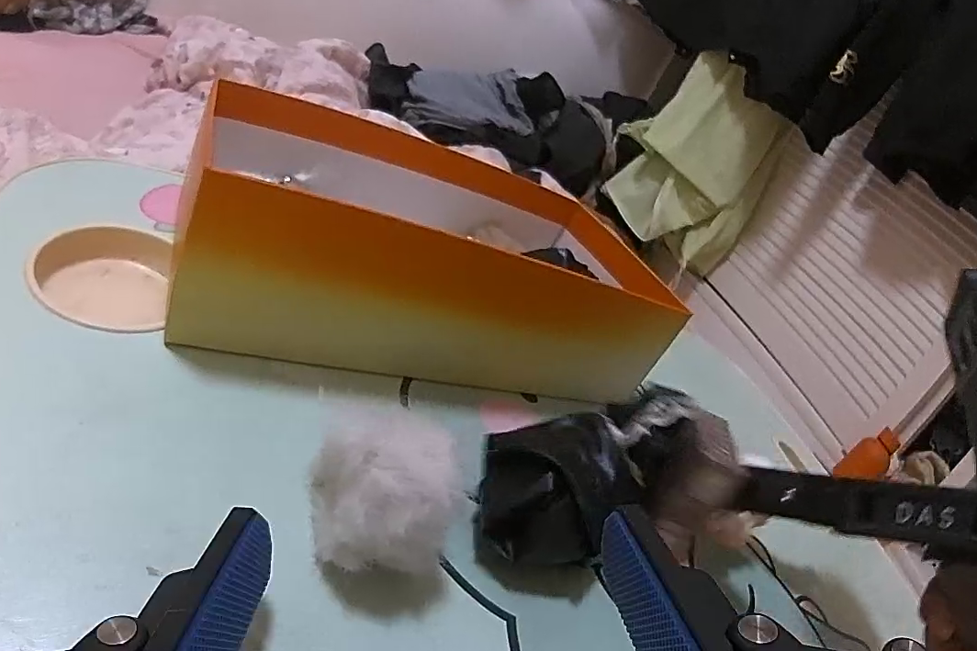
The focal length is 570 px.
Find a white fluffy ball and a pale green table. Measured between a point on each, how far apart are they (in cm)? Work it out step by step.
White fluffy ball: at (382, 505), depth ≈ 12.8 cm
Pale green table: at (24, 477), depth ≈ 11.8 cm
Offset in the image plane ≈ 9.6 cm
Depth offset = 12.8 - 11.8 = 1.0 cm
Distance = √(offset in the image plane² + depth offset²) = √(9.6² + 1.0²) = 9.7 cm
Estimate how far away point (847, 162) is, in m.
0.839
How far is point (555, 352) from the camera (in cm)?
24.8
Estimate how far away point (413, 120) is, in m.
1.047
